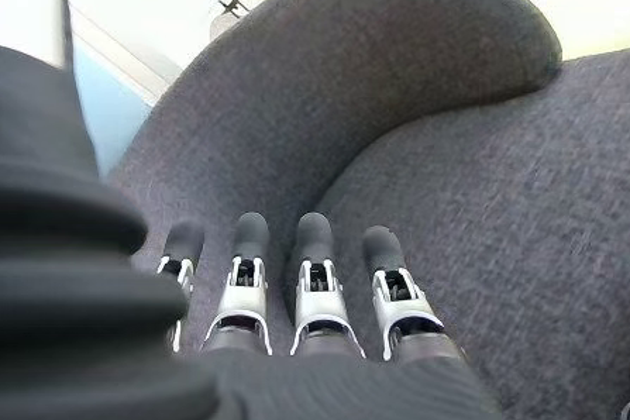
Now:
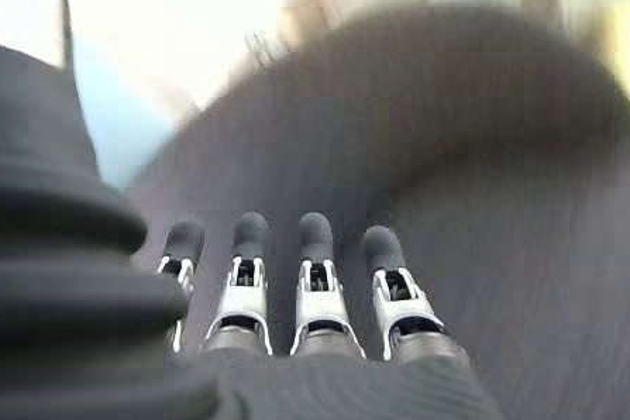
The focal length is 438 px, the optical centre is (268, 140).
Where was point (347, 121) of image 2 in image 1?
[307, 87]
